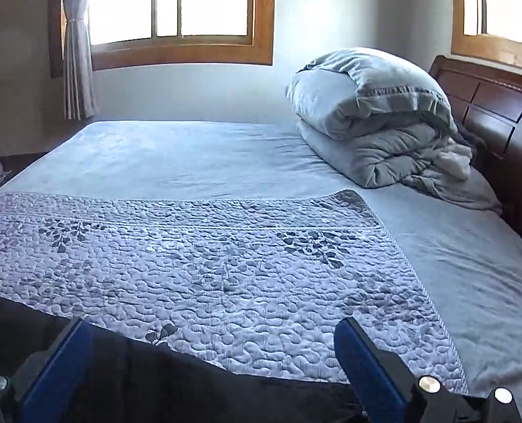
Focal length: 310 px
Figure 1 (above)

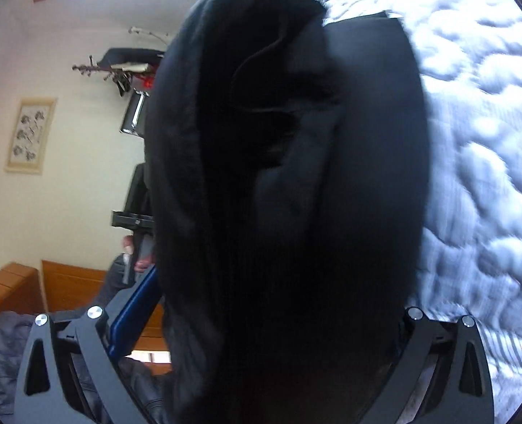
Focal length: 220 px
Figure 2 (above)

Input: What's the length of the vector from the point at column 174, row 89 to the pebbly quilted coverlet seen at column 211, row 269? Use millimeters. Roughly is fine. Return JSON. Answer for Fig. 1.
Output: {"estimate_mm": 1843}
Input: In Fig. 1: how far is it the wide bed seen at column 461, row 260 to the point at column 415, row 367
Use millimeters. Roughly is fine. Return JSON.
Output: {"estimate_mm": 397}
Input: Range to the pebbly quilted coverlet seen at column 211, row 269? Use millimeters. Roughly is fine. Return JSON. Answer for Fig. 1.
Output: {"estimate_mm": 573}
